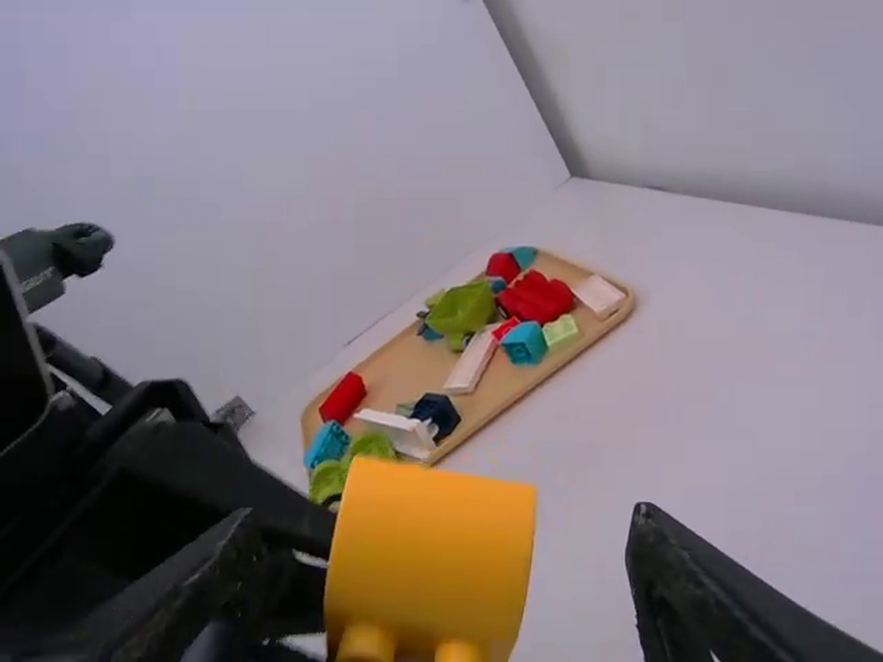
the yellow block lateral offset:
Left: 3 mm.
